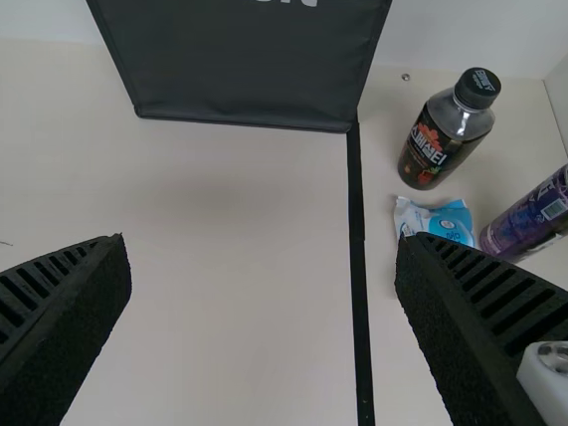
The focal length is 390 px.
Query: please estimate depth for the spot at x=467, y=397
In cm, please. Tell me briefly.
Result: Somewhere near 7.0 centimetres.
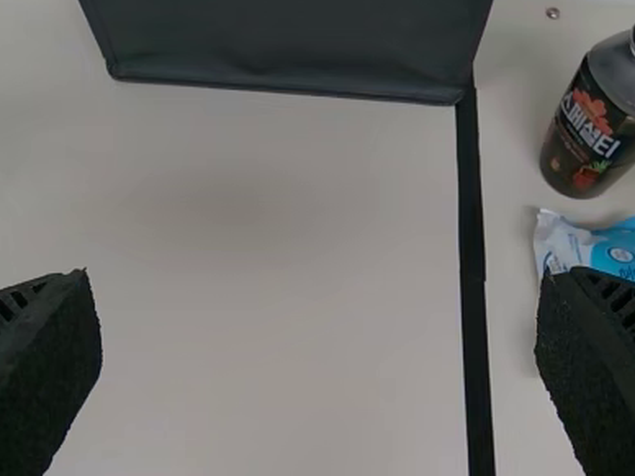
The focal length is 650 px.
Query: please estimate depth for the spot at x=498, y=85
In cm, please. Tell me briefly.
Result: Somewhere near 54.3 centimetres.
